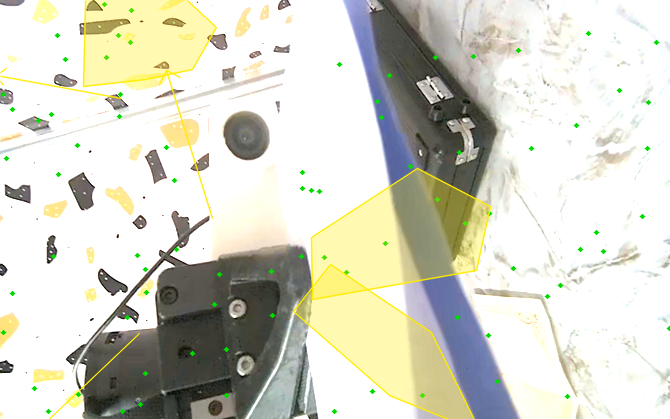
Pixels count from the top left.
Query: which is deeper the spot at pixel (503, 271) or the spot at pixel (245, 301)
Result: spot at pixel (503, 271)
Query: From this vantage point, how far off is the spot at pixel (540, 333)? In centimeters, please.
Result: 42.0
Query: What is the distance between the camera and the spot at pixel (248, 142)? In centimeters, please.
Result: 20.0
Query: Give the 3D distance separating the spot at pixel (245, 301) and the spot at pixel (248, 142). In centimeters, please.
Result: 6.7
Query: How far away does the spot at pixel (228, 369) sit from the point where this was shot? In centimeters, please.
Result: 18.2
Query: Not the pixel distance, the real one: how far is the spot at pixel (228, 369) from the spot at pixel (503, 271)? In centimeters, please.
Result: 35.3
